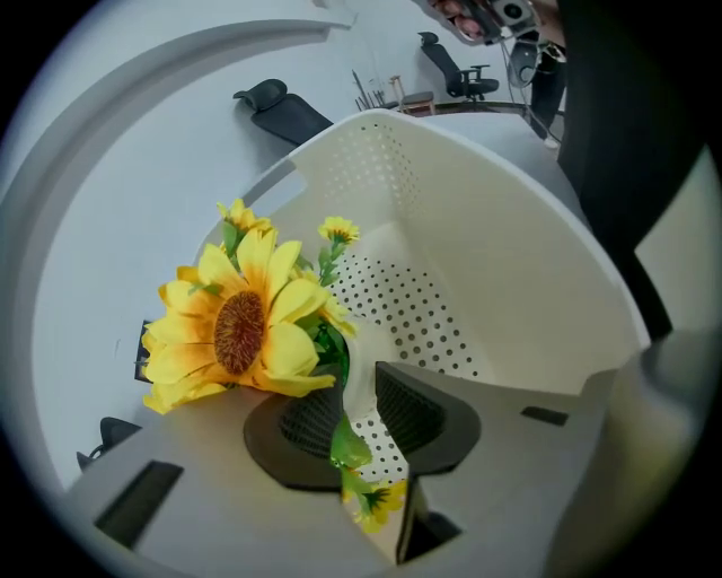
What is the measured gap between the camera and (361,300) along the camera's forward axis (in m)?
0.198

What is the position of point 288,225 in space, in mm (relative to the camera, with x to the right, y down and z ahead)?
(-82, -69, 183)

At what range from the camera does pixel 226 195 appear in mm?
539

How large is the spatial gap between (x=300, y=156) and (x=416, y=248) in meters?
0.155

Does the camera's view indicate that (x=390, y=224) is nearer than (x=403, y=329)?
No

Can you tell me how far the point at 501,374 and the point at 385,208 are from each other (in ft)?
0.709

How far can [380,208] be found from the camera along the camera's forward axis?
0.644ft

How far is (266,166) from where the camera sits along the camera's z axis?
0.672 m

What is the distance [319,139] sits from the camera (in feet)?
0.403

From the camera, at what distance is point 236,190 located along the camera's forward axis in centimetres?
57.3

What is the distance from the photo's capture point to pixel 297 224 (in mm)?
186

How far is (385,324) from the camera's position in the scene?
177mm

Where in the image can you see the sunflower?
(236, 327)

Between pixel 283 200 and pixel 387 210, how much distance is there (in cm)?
12.2

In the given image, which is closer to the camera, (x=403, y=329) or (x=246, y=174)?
(x=403, y=329)

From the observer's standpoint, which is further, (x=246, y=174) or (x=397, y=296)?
(x=246, y=174)

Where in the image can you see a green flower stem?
(344,375)

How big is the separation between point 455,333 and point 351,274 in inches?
5.39

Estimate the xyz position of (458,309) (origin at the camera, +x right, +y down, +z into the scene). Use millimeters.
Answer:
(99, 25, 154)
